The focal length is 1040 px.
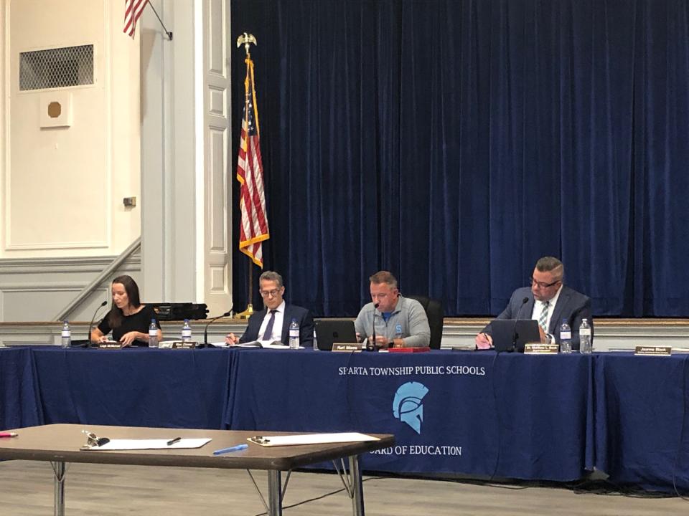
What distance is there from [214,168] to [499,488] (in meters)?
5.37

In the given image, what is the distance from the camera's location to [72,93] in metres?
10.9

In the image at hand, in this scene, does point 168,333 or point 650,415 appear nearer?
point 650,415

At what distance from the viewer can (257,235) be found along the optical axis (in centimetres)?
986

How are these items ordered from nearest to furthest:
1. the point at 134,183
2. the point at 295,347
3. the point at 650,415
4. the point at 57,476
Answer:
the point at 57,476 < the point at 650,415 < the point at 295,347 < the point at 134,183

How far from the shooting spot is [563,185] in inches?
365

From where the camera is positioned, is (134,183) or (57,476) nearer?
(57,476)

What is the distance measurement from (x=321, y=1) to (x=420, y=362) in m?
5.65

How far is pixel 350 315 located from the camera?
10.1 metres

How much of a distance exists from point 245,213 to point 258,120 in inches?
39.7

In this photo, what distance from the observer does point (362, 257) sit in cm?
1009

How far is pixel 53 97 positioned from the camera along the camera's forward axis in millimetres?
11000

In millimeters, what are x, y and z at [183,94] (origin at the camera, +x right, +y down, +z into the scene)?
(-1524, -1551, 9875)

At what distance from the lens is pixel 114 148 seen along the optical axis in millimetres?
10742

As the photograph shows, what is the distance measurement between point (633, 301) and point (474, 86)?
2.44 metres

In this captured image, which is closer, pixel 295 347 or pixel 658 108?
pixel 295 347

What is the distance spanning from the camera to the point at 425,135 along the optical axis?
9.95m

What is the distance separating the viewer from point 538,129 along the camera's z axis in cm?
943

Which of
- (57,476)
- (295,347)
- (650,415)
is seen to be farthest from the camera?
(295,347)

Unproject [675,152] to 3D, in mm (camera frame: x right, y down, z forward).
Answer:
(2820, -901, 8891)

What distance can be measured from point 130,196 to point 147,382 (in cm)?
459

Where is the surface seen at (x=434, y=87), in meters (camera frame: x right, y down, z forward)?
(0.85, -1.62, 9.87)

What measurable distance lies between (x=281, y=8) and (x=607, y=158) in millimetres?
3605
